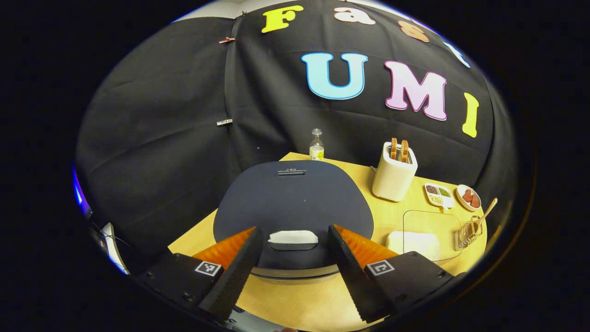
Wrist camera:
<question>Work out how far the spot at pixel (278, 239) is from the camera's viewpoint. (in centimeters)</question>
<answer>14.0 cm</answer>
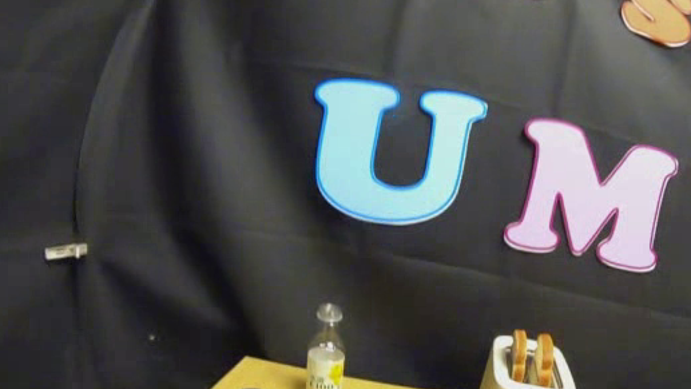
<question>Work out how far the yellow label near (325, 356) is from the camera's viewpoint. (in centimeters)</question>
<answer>64.0 cm</answer>
